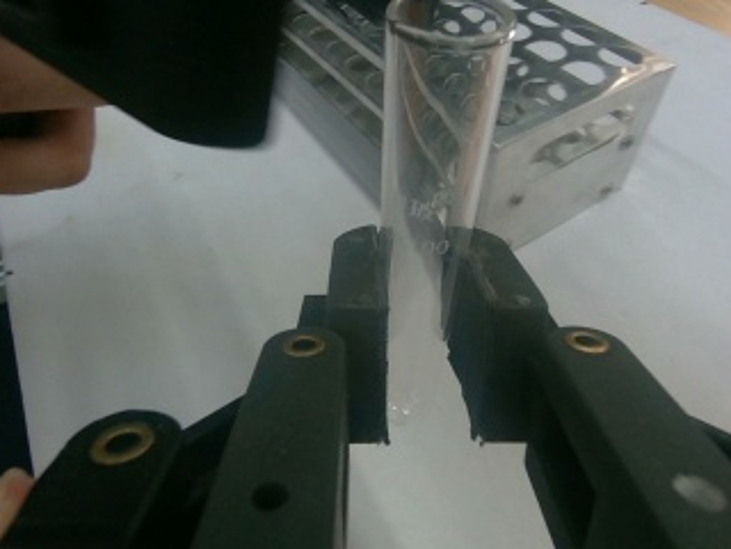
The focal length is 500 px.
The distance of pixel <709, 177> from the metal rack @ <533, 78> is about 0.13 metres.
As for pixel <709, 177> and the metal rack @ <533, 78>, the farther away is pixel <709, 177>.
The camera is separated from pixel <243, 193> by 0.29 metres.
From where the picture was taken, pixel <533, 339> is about 0.08 metres away.
